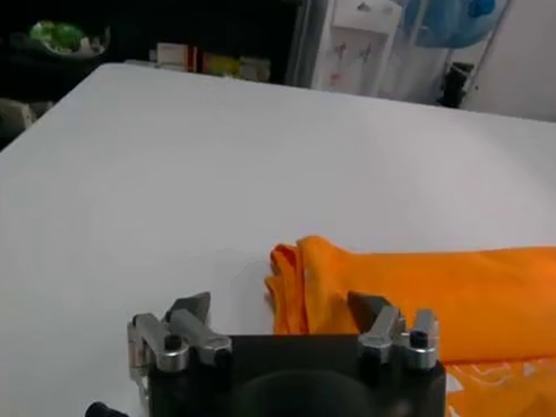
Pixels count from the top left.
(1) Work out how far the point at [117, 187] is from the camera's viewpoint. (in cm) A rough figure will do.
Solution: 33cm.
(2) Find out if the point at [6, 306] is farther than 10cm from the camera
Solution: Yes.
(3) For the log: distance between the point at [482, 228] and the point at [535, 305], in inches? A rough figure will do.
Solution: 4in.
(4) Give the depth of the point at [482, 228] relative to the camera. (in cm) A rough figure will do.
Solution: 38cm.
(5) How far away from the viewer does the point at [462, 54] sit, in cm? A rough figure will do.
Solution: 191cm.
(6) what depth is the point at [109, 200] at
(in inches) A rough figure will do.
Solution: 12in.
